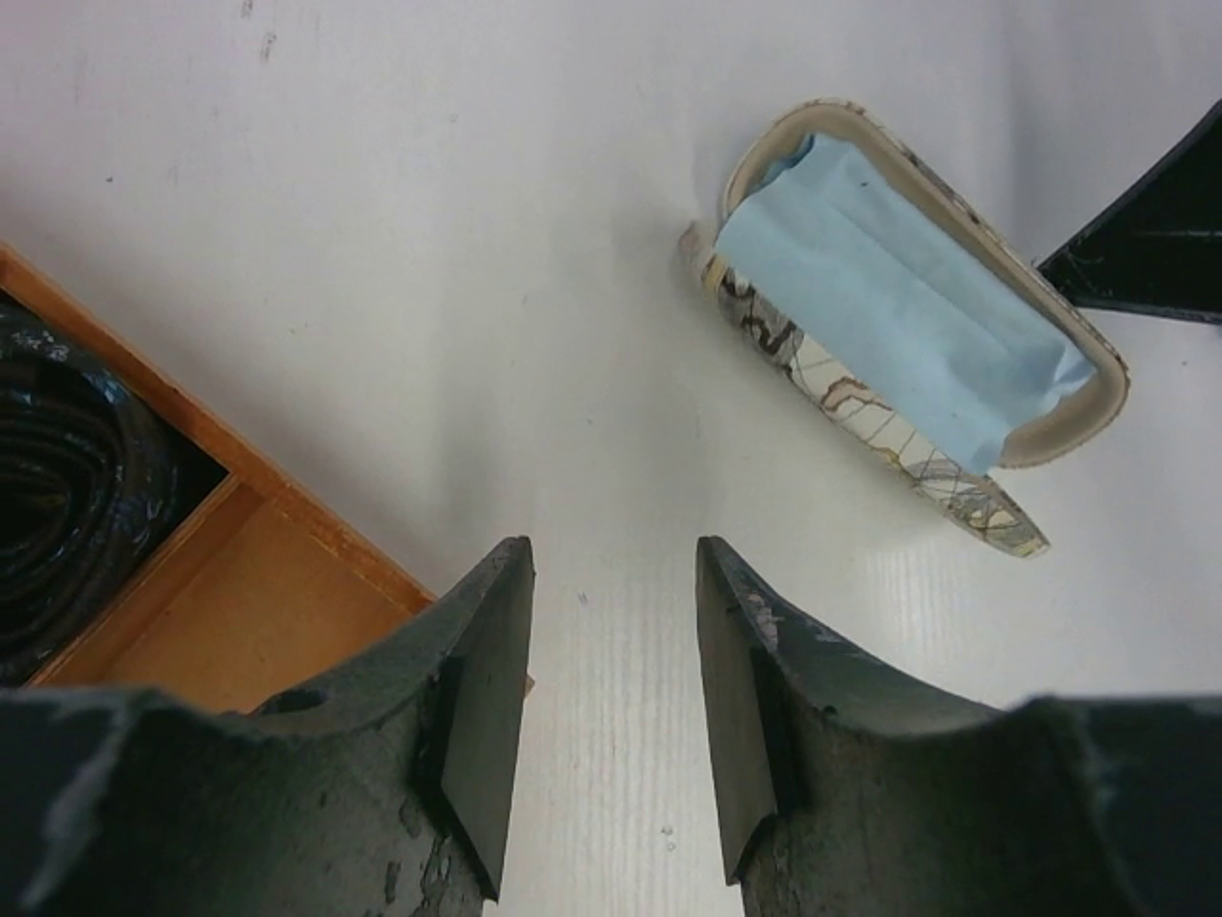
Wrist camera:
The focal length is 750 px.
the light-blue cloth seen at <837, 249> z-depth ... 21.0 cm
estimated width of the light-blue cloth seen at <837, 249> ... 4.4 cm
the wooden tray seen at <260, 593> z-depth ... 21.5 cm
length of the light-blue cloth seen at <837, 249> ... 10.1 cm
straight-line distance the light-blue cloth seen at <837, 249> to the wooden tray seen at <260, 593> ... 19.2 cm
